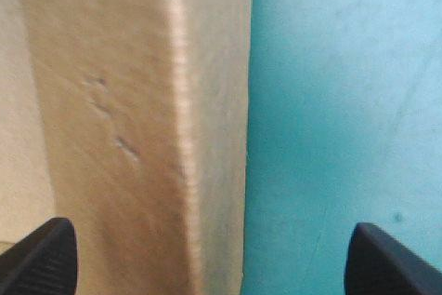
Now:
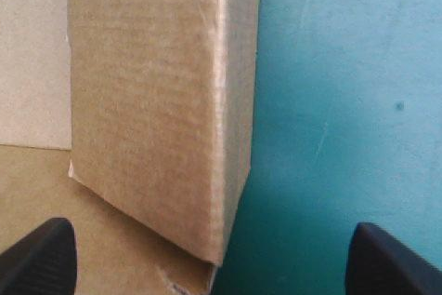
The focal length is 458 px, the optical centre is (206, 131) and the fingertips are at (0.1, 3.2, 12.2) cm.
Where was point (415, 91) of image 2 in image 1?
[414, 203]
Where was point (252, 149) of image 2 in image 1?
[244, 254]
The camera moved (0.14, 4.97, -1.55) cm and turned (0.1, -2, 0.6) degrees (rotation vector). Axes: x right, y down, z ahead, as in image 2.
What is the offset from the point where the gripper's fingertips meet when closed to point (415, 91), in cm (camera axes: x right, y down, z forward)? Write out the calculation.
Match in image 1: (414, 203)
Lens distortion: small
Corrected for the turn = (414, 203) rotated by (-0.1, 2, -0.6) degrees = (434, 203)
Parallax in y = 203 − 91 = 112 px
Pixels from centre = 203 − 131 = 72 px
Depth = (focal length × move down − pixels from centre × move ahead) / parallax = (458 × 4.97 − 72 × (-1.55)) / 112 = (2276.26 − (-111.6)) / 112 = 2387.86 / 112 = 21.3 cm
Right of the camera = (x − centre x) × depth / focal length = (415 − 206) × 21.3 / 458 = 9.7 cm
Down from the camera = (y − centre y) × depth / focal length = (91 − 131) × 21.3 / 458 = -1.9 cm
Offset = (right, down, depth) − fingertips = (9.7, -1.9, 21.3) − (0.1, 3.2, 12.2) = (9.6, -5.1, 9.1) cm
Is that point where the fingertips would close? no
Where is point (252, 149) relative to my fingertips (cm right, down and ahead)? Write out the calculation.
Match in image 1: (244, 254)
Lens distortion: small
Corrected for the turn = (244, 254) rotated by (-0.1, 2, -0.6) degrees = (261, 255)
Parallax in y = 255 − 149 = 106 px
Pixels from centre = 255 − 131 = 124 px
Depth = (focal length × move down − pixels from centre × move ahead) / parallax = (458 × 4.97 − 124 × (-1.55)) / 106 = (2276.26 − (-192.2)) / 106 = 2468.46 / 106 = 23.3 cm
Right of the camera = (x − centre x) × depth / focal length = (252 − 206) × 23.3 / 458 = 2.3 cm
Down from the camera = (y − centre y) × depth / focal length = (149 − 131) × 23.3 / 458 = 0.9 cm
Offset = (right, down, depth) − fingertips = (2.3, 0.9, 23.3) − (0.1, 3.2, 12.2) = (2.2, -2.3, 11.1) cm
Is that point where the fingertips would close? no
